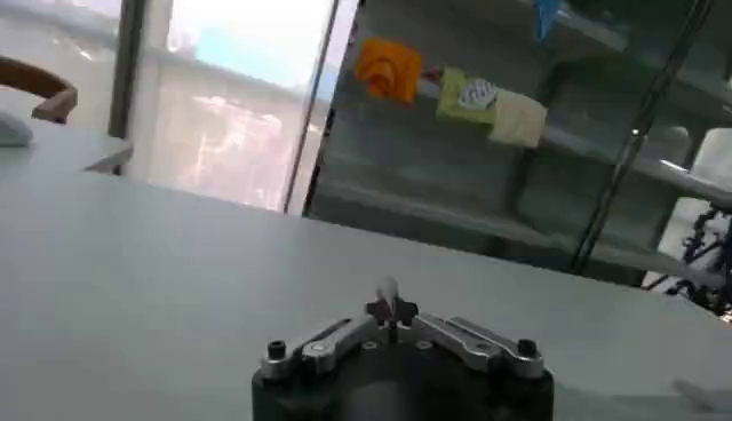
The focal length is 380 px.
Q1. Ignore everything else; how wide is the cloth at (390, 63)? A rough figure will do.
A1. Edge to edge, the cloth at (390, 63) spans 18cm.

